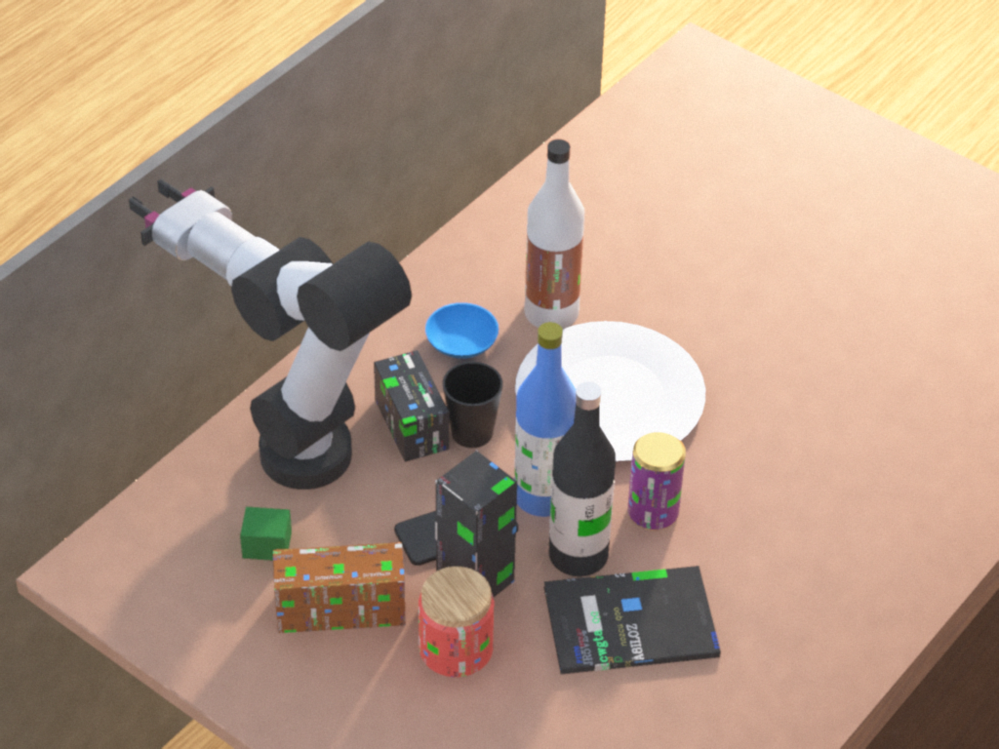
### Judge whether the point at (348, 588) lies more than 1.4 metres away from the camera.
Yes.

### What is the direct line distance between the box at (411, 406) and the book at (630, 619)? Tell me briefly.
My estimate is 0.41 metres.

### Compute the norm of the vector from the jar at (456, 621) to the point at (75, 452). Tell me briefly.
Roughly 0.72 metres.

